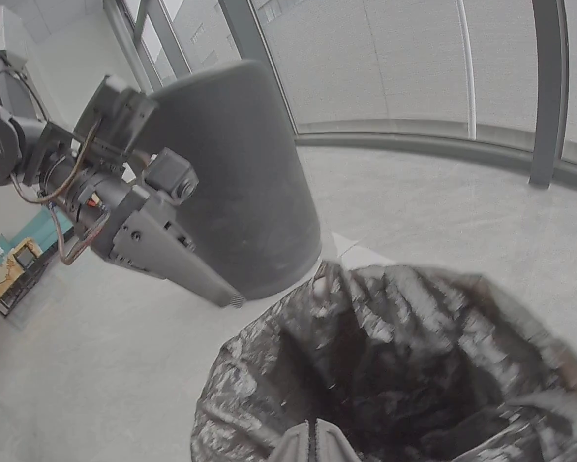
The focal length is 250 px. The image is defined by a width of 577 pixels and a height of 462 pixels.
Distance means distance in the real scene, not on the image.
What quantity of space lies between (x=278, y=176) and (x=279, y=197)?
38 mm

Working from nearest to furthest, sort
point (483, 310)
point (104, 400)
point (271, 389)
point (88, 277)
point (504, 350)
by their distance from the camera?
1. point (504, 350)
2. point (483, 310)
3. point (271, 389)
4. point (104, 400)
5. point (88, 277)

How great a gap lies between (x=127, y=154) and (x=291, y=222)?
338 millimetres

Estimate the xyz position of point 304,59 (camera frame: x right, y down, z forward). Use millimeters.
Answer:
(70, -929, 1286)

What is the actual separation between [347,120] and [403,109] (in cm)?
35.5

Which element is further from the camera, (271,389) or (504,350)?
(271,389)

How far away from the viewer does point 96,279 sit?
1160mm

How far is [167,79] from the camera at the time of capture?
9.745 ft

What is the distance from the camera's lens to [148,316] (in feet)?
2.228

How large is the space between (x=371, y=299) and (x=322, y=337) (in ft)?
0.150

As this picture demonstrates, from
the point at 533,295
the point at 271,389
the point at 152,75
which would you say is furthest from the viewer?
the point at 152,75

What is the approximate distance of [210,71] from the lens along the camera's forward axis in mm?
351

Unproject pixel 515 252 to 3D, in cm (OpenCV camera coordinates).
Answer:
(46.4, 2.0, 40.9)

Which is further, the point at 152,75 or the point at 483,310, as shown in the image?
the point at 152,75

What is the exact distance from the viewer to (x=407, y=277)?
166 millimetres

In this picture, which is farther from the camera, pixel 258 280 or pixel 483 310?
pixel 258 280

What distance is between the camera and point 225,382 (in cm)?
14.3

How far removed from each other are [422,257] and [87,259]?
207.2cm

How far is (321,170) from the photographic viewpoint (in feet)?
3.759

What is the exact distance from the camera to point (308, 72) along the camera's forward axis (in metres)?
1.324

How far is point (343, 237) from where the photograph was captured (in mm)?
655

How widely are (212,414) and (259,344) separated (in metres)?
0.059

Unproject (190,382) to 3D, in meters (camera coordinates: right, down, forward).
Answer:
(-0.203, 0.291, 0.429)
